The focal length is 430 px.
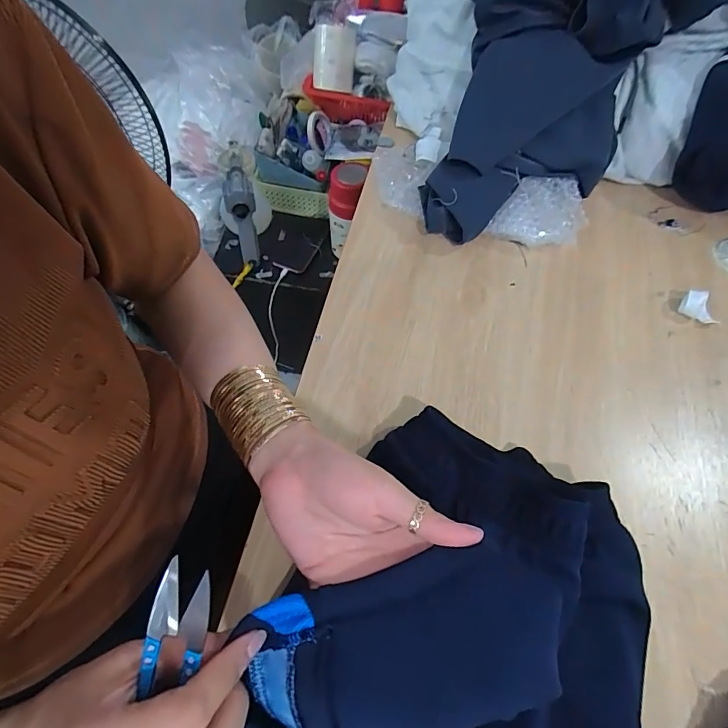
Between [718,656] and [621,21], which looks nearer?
[718,656]

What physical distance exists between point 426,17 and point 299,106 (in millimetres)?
540

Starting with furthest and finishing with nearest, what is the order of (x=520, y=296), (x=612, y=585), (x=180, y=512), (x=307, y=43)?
(x=307, y=43) → (x=520, y=296) → (x=180, y=512) → (x=612, y=585)

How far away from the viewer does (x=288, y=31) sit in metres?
1.62

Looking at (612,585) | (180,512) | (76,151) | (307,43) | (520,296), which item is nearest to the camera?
(76,151)

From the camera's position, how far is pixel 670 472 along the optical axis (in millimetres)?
416

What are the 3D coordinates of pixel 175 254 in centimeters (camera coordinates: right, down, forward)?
(-13.4, -7.8, 30.3)

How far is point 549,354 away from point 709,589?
0.25 meters

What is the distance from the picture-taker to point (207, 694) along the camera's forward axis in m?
0.19

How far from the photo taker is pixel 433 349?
469 millimetres

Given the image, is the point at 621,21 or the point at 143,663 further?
the point at 621,21

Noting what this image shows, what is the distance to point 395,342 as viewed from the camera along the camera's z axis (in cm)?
47.0

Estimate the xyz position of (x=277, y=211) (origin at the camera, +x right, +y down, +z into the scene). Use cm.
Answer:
(-21.0, -37.2, 104.0)

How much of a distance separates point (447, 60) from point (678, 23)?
0.967 ft

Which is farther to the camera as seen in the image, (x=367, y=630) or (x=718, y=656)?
(x=718, y=656)

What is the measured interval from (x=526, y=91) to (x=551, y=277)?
22.8 cm

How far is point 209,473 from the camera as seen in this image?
0.47 m

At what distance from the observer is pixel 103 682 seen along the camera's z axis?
0.20 meters

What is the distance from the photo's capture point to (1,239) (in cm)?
16.5

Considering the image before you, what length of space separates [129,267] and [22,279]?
9.2 centimetres

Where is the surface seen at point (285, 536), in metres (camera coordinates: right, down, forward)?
(-0.044, 0.098, 0.243)

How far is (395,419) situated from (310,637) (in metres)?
0.24

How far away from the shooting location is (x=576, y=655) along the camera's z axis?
308 millimetres
